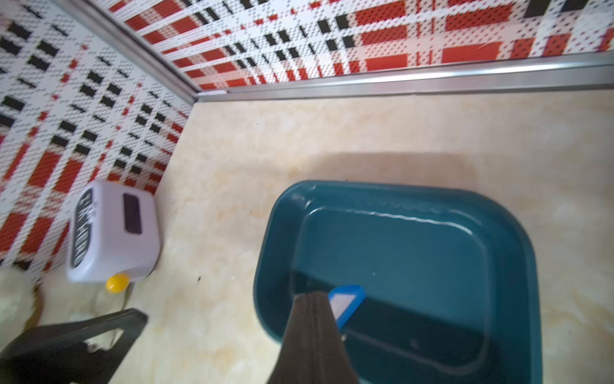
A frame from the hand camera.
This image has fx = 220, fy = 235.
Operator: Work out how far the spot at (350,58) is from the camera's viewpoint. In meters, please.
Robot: 0.384
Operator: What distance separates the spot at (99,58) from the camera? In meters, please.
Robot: 0.458
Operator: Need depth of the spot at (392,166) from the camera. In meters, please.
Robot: 0.292
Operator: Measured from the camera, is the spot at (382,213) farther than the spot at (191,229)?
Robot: no
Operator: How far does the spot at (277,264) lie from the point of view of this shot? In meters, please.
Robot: 0.281
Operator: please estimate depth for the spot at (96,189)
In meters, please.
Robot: 0.419
